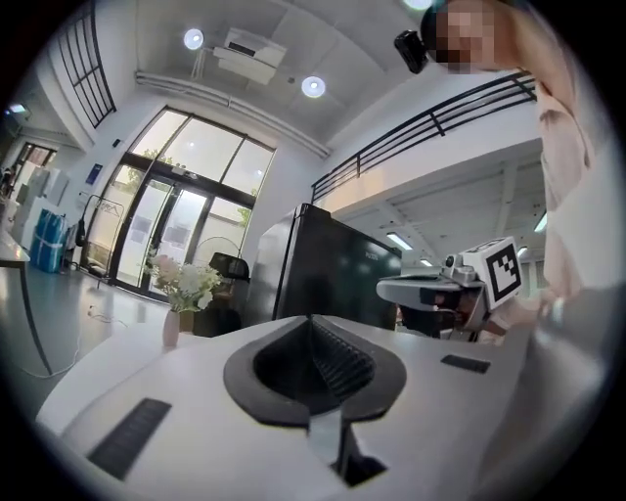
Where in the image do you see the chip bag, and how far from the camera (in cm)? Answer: no chip bag in this image
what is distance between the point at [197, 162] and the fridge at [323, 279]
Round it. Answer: 422 cm
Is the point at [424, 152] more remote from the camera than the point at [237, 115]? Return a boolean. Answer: false
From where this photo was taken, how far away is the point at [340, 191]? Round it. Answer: 272 cm
